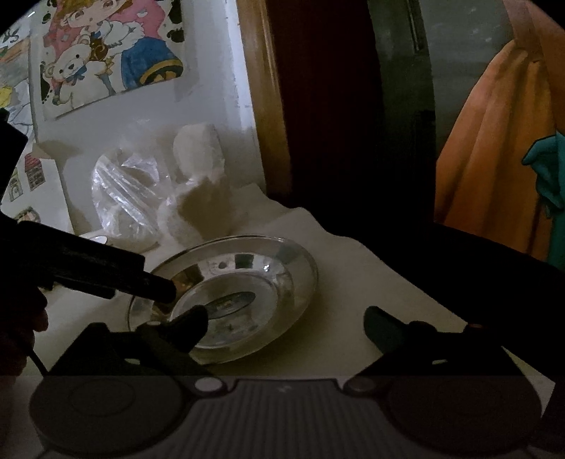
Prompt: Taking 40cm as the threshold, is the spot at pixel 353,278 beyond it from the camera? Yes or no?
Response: No

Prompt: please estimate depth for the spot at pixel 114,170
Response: 27.2cm

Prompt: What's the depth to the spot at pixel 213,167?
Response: 29.3cm

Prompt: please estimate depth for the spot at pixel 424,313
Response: 16.6cm

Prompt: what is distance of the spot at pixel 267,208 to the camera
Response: 37.4cm

